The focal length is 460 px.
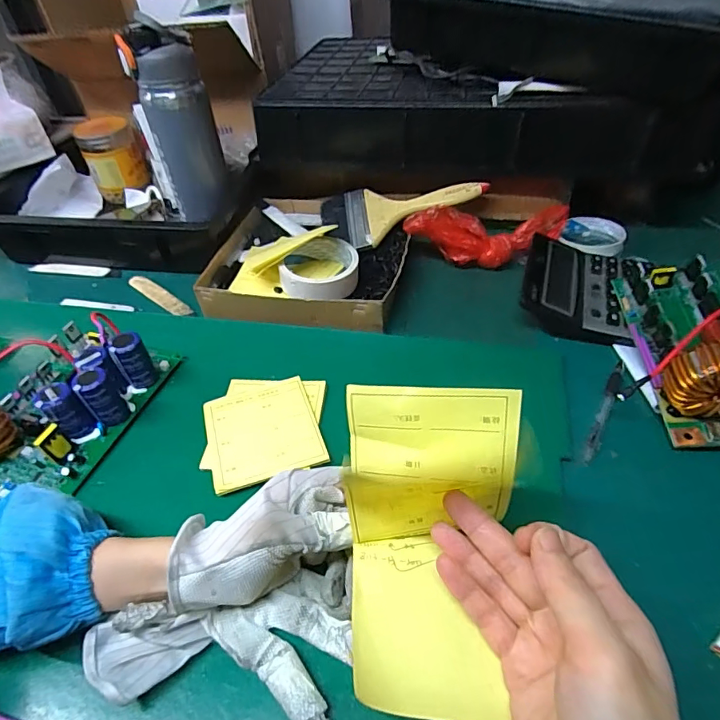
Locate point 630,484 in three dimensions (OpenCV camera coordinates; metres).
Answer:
(0.212, 0.100, 0.359)

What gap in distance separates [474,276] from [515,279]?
48 mm

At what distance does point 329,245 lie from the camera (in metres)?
0.559

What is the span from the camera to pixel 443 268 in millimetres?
592

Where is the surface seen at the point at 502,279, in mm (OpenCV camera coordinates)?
(172, -94, 578)

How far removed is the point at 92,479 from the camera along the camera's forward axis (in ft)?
1.253

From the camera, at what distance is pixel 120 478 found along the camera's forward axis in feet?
1.274

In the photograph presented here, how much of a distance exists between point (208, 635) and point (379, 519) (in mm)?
138

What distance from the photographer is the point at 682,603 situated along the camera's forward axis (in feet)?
0.950

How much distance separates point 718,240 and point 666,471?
428 mm

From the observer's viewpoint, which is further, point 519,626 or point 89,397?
point 89,397

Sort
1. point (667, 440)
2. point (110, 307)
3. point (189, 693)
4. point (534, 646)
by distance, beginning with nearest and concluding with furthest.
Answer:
point (534, 646) → point (189, 693) → point (667, 440) → point (110, 307)

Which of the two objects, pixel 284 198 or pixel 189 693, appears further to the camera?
pixel 284 198

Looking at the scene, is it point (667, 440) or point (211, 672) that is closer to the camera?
point (211, 672)

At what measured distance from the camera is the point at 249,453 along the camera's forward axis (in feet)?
1.265

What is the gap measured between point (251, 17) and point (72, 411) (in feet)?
2.047

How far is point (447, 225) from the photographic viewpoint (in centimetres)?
56.2

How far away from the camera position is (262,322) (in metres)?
0.516

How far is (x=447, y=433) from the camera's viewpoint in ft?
0.848

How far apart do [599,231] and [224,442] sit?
0.553m

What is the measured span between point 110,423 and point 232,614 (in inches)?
8.96

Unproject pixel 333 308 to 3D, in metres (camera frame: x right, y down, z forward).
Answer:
(-0.029, -0.050, 0.490)

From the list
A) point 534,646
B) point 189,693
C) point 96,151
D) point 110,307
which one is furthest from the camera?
point 96,151
